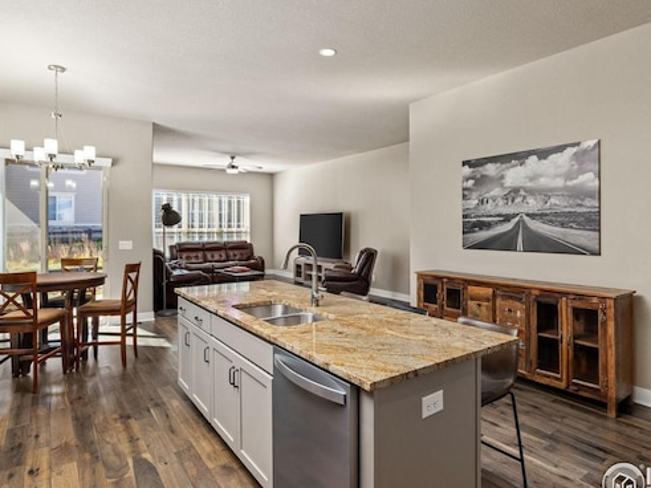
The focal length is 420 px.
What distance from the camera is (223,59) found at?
3759 millimetres

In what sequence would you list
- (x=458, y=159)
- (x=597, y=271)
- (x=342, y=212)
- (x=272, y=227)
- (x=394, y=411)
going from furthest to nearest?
(x=272, y=227)
(x=342, y=212)
(x=458, y=159)
(x=597, y=271)
(x=394, y=411)

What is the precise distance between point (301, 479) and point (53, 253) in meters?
5.00

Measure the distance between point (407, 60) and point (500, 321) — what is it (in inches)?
95.1

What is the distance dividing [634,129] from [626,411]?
204cm

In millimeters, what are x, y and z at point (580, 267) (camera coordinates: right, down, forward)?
(2077, 190, 3379)

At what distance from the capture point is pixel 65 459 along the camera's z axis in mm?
2463

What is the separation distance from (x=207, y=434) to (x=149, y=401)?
813 millimetres

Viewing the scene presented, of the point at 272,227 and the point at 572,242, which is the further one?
the point at 272,227

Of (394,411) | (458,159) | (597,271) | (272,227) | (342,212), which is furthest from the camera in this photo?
(272,227)

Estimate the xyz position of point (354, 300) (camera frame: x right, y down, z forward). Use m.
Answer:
(0.20, 0.38, 2.87)

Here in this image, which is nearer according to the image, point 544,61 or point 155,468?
point 155,468

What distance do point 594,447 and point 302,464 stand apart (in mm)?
1879

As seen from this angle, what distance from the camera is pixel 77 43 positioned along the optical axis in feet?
11.3

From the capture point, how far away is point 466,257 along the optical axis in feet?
14.2

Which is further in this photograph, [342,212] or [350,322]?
[342,212]

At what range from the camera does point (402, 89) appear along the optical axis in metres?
4.51

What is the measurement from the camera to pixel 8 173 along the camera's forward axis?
514 centimetres

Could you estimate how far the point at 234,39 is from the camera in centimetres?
335

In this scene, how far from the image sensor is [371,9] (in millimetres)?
2883

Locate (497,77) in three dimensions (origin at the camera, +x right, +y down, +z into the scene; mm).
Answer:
(1646, -1584, 3991)

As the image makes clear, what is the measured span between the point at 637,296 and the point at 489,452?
1.70m

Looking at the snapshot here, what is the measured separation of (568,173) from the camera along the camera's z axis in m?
3.43
